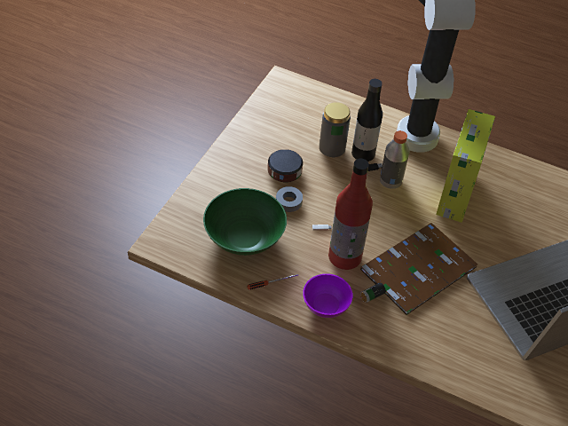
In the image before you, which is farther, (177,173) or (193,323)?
(177,173)

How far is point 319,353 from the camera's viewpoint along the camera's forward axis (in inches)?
100.53

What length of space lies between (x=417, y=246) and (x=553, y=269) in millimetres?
306

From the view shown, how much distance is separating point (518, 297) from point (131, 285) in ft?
4.238

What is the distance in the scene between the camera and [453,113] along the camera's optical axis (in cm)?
327.9

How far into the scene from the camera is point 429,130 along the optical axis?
2.120 m

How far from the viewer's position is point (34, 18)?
11.561 feet

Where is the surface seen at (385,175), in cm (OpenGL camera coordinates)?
(24.3, 9.0, -203.6)

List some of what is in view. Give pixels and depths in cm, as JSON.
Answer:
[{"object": "bowl", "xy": [327, 295], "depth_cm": 183.9}, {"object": "bottle", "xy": [395, 161], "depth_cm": 198.7}]

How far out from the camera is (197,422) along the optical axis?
2.389 metres

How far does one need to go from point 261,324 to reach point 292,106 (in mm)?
734

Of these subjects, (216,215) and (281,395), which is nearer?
(216,215)

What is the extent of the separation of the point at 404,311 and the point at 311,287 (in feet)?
0.672

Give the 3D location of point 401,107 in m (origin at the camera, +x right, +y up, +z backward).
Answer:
(0.454, 0.406, -3.284)

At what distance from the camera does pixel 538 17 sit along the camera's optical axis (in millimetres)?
3710

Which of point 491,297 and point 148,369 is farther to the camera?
point 148,369

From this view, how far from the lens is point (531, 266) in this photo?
191.1 cm

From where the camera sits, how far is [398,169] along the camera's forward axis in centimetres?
200.8
